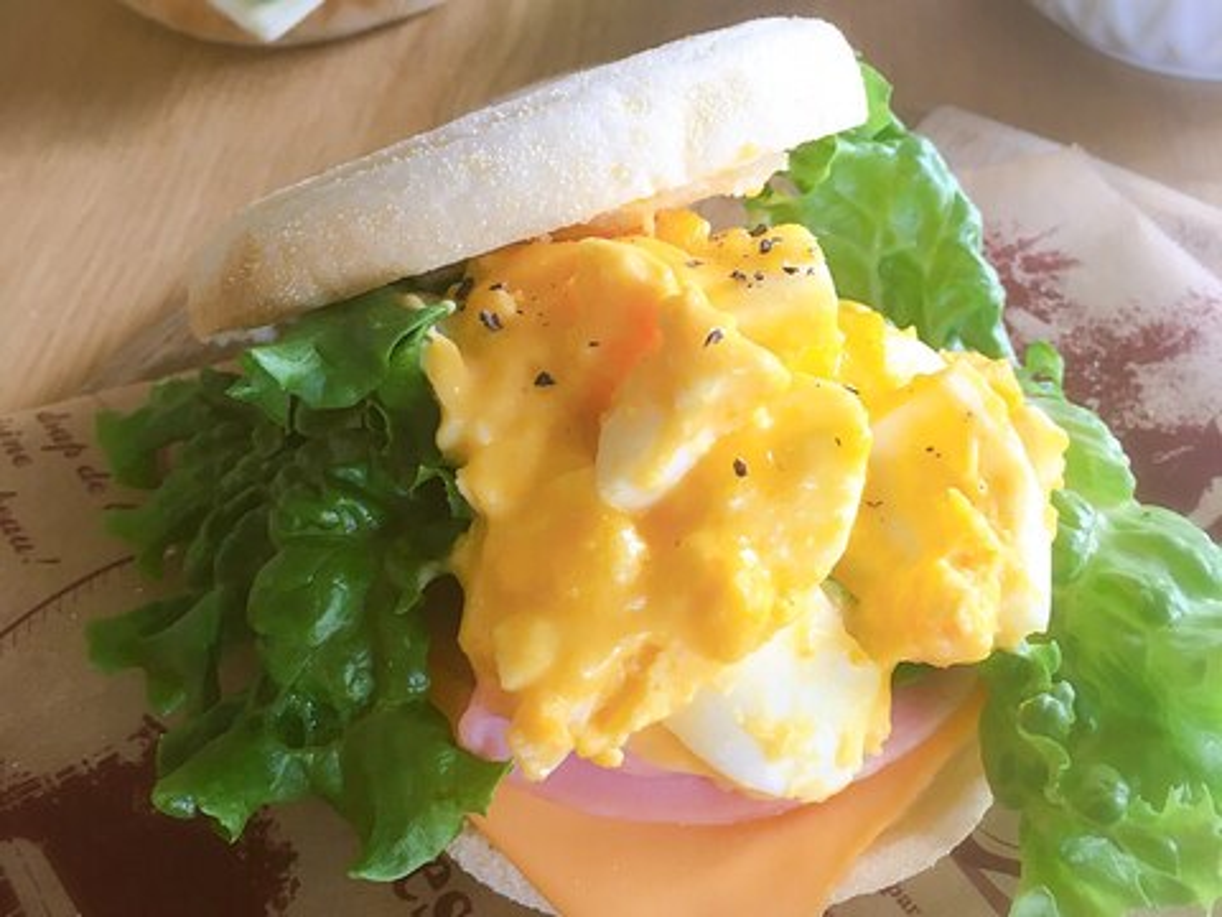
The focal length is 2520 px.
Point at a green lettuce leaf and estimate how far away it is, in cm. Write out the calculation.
Position in the image: (299, 584)
Opposite edges: (283, 334), (355, 874)
Size in pixels = √((355 − 283)² + (874 − 334)²) = 545 px
Actual size ≈ 7.5 cm
Distance from the camera = focal length × actual size / size in pixels = 2520 × 7.5 / 545 = 34.7 cm
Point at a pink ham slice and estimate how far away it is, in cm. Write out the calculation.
Position in the image: (688, 788)
Opposite edges: (464, 747), (968, 696)
Size in pixels = √((968 − 464)² + (747 − 696)²) = 507 px
Actual size ≈ 7.0 cm
Distance from the camera = focal length × actual size / size in pixels = 2520 × 7.0 / 507 = 34.8 cm
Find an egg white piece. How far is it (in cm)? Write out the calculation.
Position in the image: (793, 711)
Opposite edges: (703, 760), (879, 666)
Size in pixels = √((879 − 703)² + (760 − 666)²) = 200 px
Actual size ≈ 2.7 cm
Distance from the camera = focal length × actual size / size in pixels = 2520 × 2.7 / 200 = 34.0 cm
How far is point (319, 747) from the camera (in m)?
0.353
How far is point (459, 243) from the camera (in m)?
0.334
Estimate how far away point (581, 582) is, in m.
0.323
